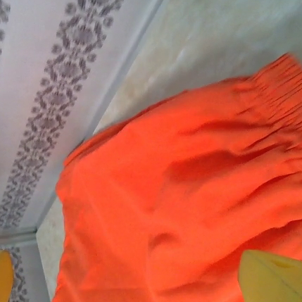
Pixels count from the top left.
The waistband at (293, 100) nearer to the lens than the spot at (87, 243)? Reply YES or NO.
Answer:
YES
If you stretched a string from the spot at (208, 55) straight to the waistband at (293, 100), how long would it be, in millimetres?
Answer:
Estimated: 131 millimetres.
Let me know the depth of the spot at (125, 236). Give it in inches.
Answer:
Maybe 14.8 inches.
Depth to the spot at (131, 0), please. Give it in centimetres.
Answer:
That's 37.5 centimetres.
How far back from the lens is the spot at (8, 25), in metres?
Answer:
0.331 metres from the camera.
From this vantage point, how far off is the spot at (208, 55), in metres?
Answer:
Close to 0.308 metres.
